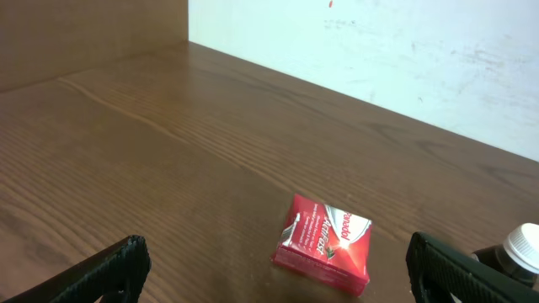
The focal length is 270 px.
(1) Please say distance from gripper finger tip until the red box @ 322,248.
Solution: 16.7 centimeters
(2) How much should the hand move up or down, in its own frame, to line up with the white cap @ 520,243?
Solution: down: 6.9 centimeters
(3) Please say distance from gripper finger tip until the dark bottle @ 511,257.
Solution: 20.3 centimeters
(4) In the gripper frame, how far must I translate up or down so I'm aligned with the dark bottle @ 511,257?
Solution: down: 8.1 centimeters
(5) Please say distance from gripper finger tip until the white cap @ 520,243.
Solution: 20.2 centimeters
